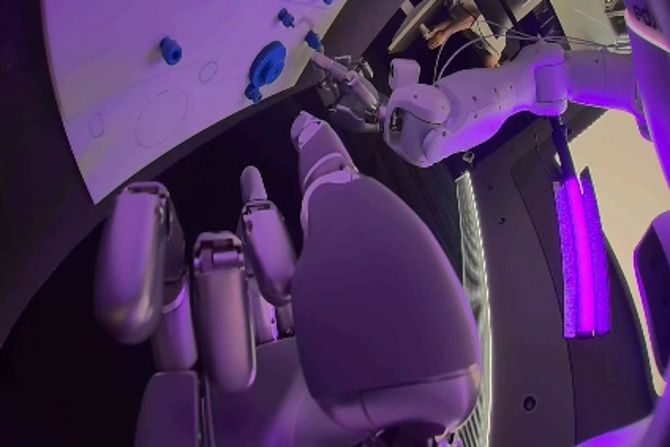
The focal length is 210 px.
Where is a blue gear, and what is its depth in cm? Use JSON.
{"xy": [267, 65], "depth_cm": 25.6}
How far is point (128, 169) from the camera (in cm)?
17.5
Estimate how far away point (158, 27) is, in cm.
9.7
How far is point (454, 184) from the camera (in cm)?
234.7
